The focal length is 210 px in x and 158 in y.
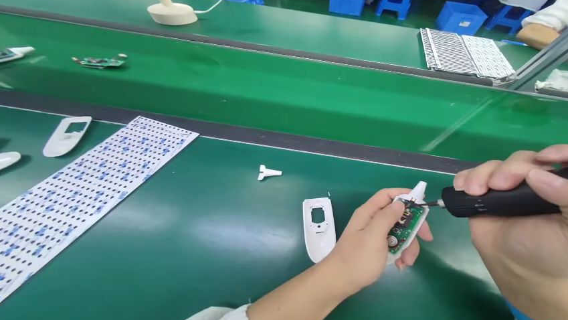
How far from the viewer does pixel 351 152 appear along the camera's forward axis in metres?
0.327

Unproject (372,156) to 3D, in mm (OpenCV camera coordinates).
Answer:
(144, -6, 319)

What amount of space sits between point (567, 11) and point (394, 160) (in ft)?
3.008

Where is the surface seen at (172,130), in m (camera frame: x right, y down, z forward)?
(-0.175, -0.067, 0.400)

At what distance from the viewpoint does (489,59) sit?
43.5 cm

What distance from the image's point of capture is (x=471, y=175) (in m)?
0.135

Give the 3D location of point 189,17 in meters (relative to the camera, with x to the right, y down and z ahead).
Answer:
(-0.259, -0.526, 0.611)

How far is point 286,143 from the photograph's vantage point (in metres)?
0.356

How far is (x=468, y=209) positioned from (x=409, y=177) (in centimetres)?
17.2

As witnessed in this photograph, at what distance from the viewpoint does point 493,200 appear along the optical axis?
123 mm

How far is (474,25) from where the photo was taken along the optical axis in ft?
5.030

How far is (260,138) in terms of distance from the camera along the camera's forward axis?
36.8 centimetres

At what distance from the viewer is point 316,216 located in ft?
0.970

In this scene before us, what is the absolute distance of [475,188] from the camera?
0.416ft

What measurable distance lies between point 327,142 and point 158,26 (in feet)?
2.344
